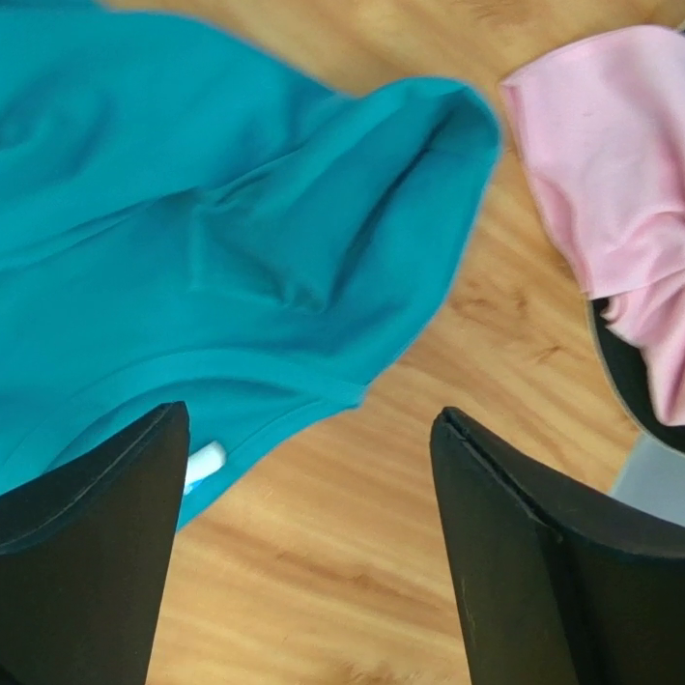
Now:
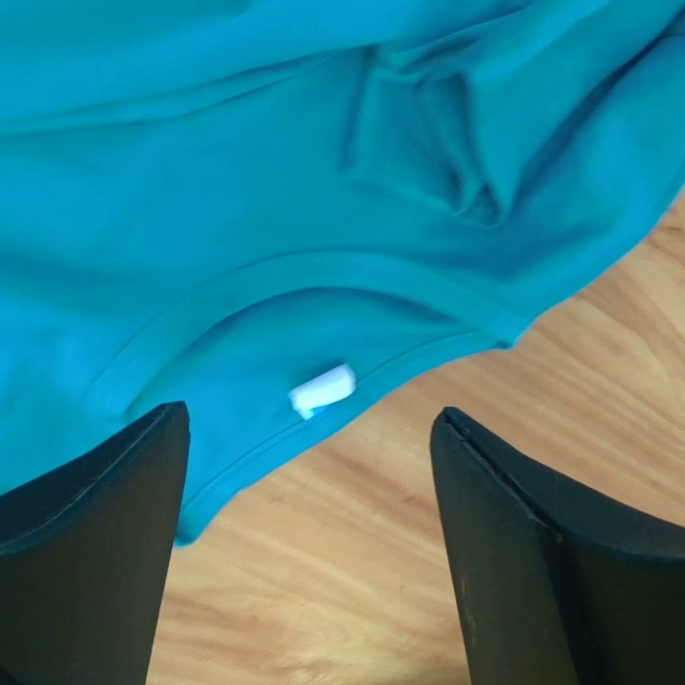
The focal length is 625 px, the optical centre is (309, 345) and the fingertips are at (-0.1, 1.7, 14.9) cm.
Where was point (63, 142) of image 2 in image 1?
out of view
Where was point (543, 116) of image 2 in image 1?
[340, 226]
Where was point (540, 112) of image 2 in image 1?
[337, 224]
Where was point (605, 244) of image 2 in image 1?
[408, 315]
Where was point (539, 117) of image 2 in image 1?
[337, 228]
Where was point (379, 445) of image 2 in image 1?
[245, 510]
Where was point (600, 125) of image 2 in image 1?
[388, 225]
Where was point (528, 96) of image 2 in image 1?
[323, 213]
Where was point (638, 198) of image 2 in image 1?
[426, 277]
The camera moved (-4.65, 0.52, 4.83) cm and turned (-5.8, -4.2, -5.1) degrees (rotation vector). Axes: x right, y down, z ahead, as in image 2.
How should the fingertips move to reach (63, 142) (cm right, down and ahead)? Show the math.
Same point in image 1: out of view, so can't triangulate
Depth by eye: about 20.4 cm
Right of the camera = (x - centre x) * depth / focal length = (63 - 309) * 20.4 / 625 = -8.0 cm
Down from the camera = (y - centre y) * depth / focal length = (142 - 345) * 20.4 / 625 = -6.6 cm
Offset = (right, down, depth) - fingertips = (-8.0, -6.6, 20.4) - (-0.1, 1.7, 14.9) = (-7.9, -8.3, 5.5) cm
If I closed now, would that point be between the fingertips? no
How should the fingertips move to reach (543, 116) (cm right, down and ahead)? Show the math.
Same point in image 1: (340, 226)
Lens distortion: small
Without the rotation = (340, 226) rotated by (5.8, 4.2, 5.1) degrees = (401, 163)
Disparity in x = 401 - 543 = -142 px
Pixels from centre = 401 - 309 = 92 px
Depth = (focal length * move right - pixels from centre * move ahead) / disparity = (625 * (-4.65) - 92 * 4.83) / (-142) = (-2906.25 - 444.36) / (-142) = -3350.61 / (-142) = 23.6 cm
Right of the camera = (x - centre x) * depth / focal length = (543 - 309) * 23.6 / 625 = 8.8 cm
Down from the camera = (y - centre y) * depth / focal length = (116 - 345) * 23.6 / 625 = -8.6 cm
Offset = (right, down, depth) - fingertips = (8.8, -8.6, 23.6) - (-0.1, 1.7, 14.9) = (8.9, -10.3, 8.7) cm
If I closed now, would that point be between the fingertips? no
